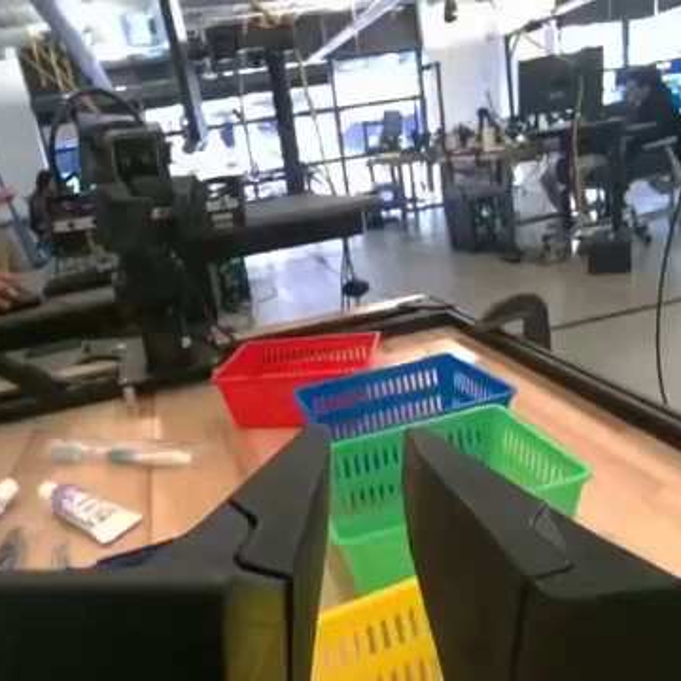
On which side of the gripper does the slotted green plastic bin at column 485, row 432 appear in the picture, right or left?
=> right
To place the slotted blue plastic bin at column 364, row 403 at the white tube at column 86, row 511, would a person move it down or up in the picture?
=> down
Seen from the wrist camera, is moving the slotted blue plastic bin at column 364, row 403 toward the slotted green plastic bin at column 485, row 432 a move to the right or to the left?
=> right
